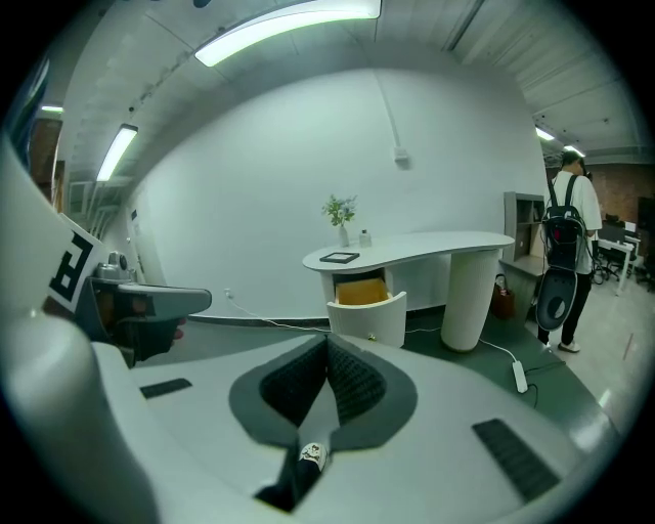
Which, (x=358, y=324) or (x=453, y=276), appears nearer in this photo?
(x=358, y=324)

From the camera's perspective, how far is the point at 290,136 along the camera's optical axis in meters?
0.987

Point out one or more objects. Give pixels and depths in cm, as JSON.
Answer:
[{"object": "open drawer", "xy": [362, 296], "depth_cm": 75.5}]

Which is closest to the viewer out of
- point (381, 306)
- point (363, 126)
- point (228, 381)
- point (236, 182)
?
point (228, 381)

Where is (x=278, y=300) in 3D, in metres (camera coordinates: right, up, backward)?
(-0.446, -0.372, -1.383)

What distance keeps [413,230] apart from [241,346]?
71.09 inches

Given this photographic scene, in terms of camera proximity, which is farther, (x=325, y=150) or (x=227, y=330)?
(x=227, y=330)

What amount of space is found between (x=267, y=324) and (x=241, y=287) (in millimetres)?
472

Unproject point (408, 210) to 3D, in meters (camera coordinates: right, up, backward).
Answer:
(0.598, 0.366, -1.020)

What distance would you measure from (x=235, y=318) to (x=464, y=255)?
209.1 centimetres

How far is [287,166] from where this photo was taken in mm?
1055

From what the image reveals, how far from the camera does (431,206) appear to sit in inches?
38.71

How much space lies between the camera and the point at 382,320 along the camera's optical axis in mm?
424

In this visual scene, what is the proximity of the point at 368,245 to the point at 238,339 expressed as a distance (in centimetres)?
151.8

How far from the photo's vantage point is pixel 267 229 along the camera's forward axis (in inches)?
47.67

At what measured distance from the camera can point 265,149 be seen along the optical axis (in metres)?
1.037

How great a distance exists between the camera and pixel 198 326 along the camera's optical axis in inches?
62.47

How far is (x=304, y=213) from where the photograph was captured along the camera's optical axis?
1133 millimetres
